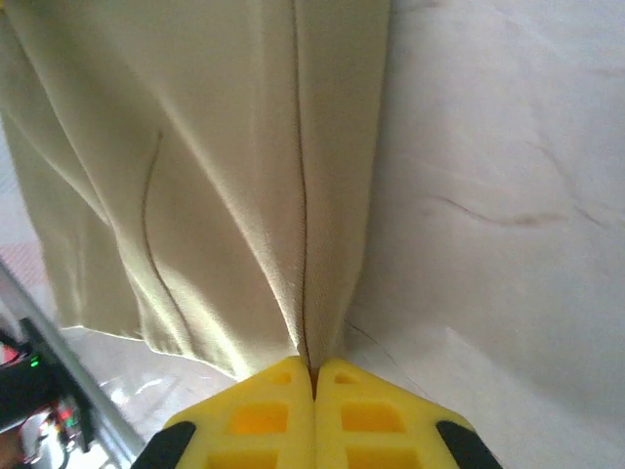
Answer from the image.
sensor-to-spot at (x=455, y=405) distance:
0.10 m
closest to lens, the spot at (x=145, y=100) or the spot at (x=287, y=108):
the spot at (x=287, y=108)
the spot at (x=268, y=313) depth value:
0.15 m
